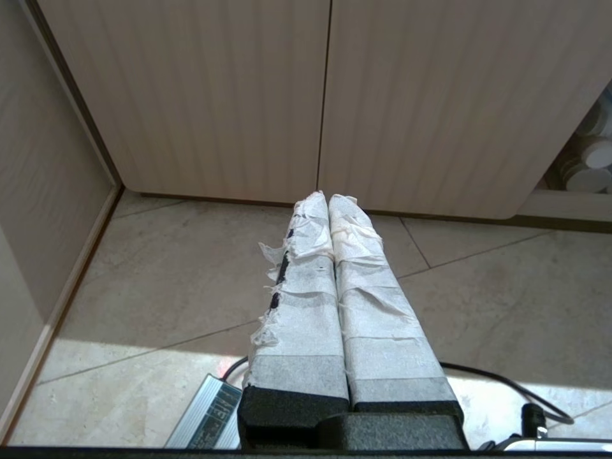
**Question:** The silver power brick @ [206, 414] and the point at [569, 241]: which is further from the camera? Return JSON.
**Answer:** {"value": "point at [569, 241]"}

